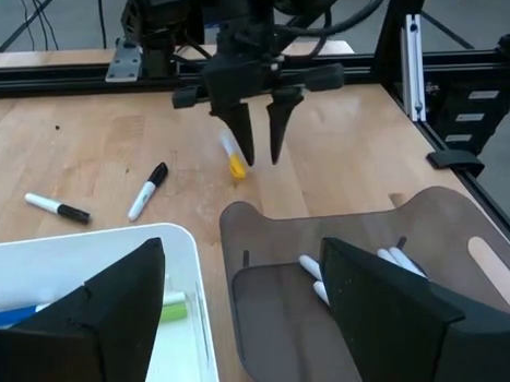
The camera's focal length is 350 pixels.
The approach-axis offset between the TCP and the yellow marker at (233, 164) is 31.2 cm.
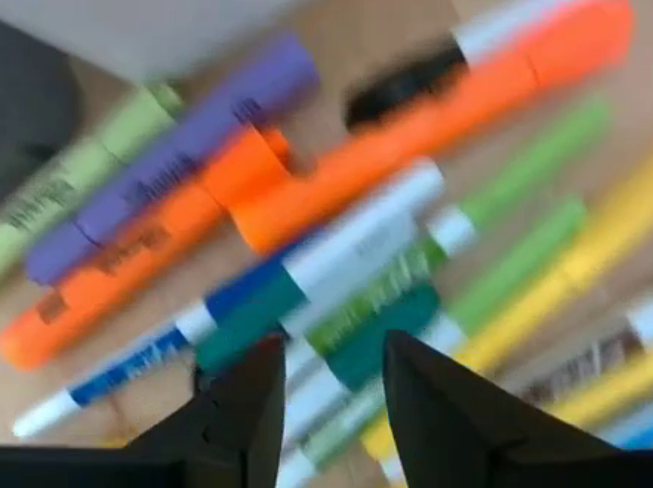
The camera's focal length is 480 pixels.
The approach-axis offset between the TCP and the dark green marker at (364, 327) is 3.1 cm.
